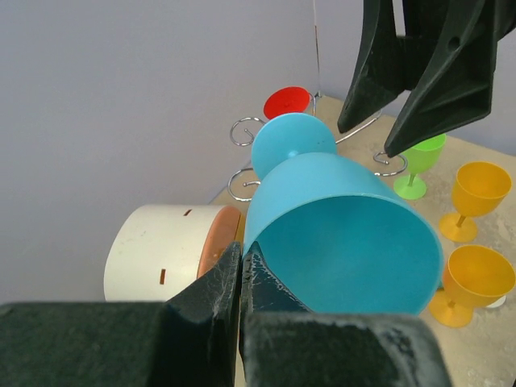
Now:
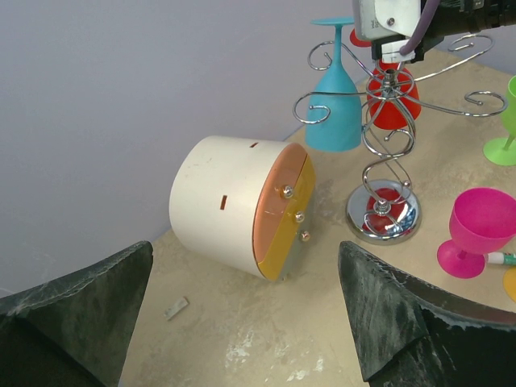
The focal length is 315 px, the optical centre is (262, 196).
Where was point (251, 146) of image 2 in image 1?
[184, 214]
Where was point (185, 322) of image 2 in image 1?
out of view
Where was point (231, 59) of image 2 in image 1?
[157, 127]
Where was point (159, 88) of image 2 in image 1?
[83, 163]
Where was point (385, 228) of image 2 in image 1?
hidden
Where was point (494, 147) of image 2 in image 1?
[401, 185]
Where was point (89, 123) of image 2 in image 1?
[3, 209]
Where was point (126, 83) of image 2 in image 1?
[46, 163]
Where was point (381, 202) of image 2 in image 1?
hidden
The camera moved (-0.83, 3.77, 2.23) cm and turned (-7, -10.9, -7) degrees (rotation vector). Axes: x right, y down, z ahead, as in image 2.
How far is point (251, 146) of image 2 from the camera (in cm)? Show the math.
Match in image 1: (184, 214)
Lens distortion: small
Corrected for the turn = (184, 214) rotated by (7, 10.9, 7) degrees = (246, 170)
Disparity in y = 170 − 146 = 24 px
Pixels from centre = 170 − 196 = -26 px
Depth = (focal length × move down − pixels from centre × move ahead) ÷ disparity = (315 × 3.77 − (-26) × 2.23) ÷ 24 = (1187.55 − (-57.98)) ÷ 24 = 1245.53 ÷ 24 = 51.9 cm
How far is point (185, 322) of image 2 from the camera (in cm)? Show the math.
Match in image 1: out of view, so can't triangulate
Depth by eye ≈ 64.1 cm
